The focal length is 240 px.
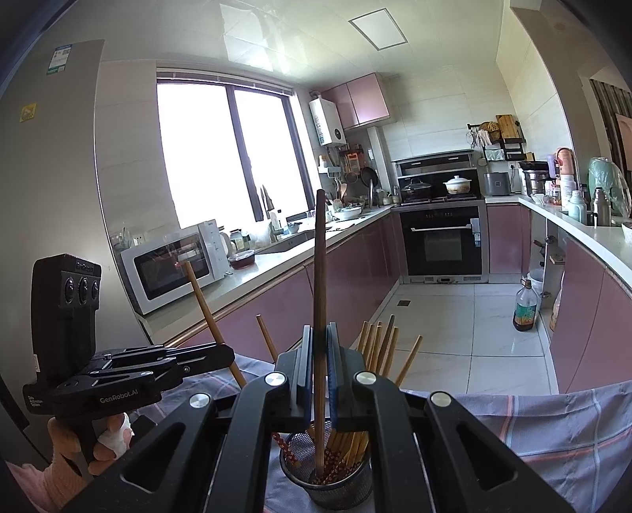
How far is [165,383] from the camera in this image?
4.63 inches

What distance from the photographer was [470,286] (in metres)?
1.936

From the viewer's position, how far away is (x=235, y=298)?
2.684ft

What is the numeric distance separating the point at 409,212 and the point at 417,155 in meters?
0.797

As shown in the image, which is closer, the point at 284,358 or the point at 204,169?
the point at 284,358

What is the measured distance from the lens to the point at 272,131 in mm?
1933

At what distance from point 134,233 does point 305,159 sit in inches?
70.24

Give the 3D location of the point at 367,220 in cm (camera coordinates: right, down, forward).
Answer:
(36.5, -38.0, 170.5)

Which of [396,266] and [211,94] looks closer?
[211,94]

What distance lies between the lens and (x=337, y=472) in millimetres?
181

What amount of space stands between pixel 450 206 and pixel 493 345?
124.2cm

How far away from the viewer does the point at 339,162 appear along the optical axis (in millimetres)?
2452

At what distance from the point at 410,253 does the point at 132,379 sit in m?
2.379

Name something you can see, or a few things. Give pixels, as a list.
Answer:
- mesh holder (328,480)
- checked cloth (553,426)

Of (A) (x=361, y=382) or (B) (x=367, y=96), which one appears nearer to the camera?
(A) (x=361, y=382)

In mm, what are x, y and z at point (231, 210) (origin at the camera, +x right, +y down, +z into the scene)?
(-605, -446, 1598)

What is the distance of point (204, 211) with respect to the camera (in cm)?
141.4

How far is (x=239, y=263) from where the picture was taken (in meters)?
1.103
